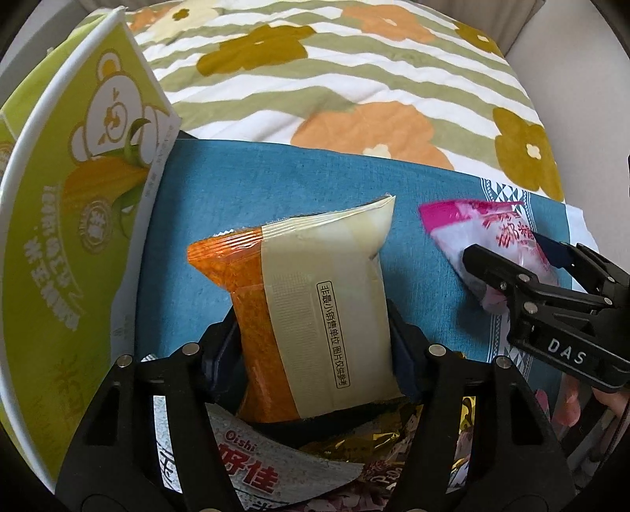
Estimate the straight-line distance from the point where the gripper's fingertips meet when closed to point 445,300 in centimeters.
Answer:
8.6

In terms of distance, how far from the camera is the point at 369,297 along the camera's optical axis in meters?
0.087

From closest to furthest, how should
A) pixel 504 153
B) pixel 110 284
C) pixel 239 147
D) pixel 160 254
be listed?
pixel 110 284 → pixel 160 254 → pixel 239 147 → pixel 504 153

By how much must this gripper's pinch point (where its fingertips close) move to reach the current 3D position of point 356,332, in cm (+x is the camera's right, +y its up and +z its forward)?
(1.5, 0.2, -4.6)

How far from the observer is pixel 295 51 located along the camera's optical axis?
1.390 ft

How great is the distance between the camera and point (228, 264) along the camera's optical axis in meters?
0.089

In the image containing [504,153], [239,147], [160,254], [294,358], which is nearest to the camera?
[294,358]

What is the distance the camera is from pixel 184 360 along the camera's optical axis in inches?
2.60

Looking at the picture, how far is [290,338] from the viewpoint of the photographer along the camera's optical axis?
0.083 meters

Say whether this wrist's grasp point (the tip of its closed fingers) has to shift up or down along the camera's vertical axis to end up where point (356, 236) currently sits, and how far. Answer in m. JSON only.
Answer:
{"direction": "up", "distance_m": 0.037}

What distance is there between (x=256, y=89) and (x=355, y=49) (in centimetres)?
26.9

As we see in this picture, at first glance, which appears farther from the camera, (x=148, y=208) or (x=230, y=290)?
(x=148, y=208)

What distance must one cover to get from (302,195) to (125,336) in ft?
0.519

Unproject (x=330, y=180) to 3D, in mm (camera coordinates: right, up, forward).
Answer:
(10, 44, 165)

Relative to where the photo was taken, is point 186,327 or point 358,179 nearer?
point 186,327

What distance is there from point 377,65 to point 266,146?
0.451m

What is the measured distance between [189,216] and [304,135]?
291mm

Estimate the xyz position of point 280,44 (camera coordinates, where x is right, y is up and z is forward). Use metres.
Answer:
(-0.083, 0.470, 0.427)

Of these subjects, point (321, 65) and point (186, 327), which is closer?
point (186, 327)

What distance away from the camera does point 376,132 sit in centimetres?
39.3

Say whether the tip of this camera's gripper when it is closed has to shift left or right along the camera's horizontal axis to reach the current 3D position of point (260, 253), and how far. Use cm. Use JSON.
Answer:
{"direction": "left", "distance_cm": 2.1}

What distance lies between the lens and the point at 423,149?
0.386 meters

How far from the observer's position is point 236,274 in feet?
0.289

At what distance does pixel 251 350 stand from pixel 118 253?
10.6cm

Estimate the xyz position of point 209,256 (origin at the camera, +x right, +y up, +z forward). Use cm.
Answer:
(-4.3, -0.5, 9.1)

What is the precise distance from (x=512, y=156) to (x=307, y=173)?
502mm

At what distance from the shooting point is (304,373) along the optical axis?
82 mm
